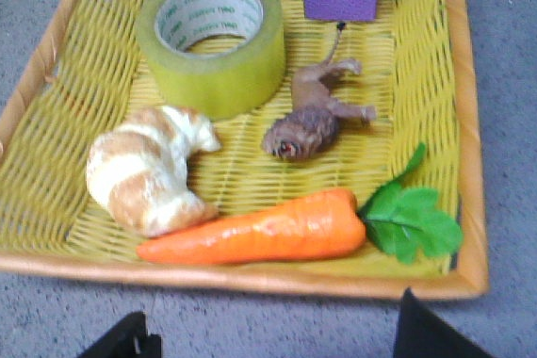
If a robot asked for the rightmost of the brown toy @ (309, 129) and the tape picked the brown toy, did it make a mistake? no
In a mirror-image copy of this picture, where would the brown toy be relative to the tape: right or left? left
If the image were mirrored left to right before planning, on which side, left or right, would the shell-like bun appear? right
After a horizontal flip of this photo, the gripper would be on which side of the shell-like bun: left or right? left
